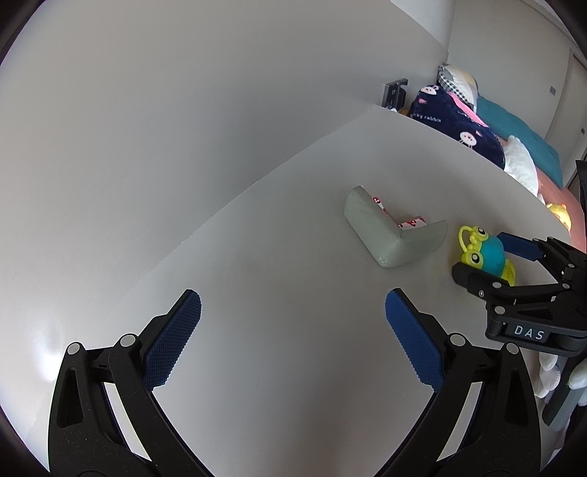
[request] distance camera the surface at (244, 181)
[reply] around 19.5 cm
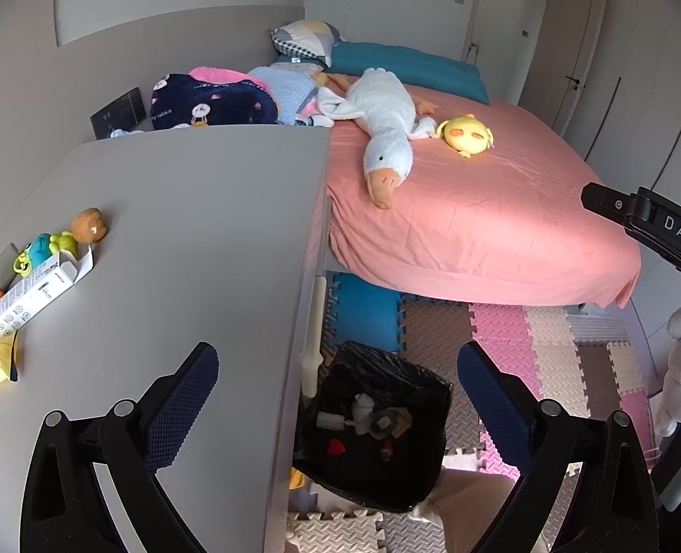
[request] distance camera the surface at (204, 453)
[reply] around 12.7 cm
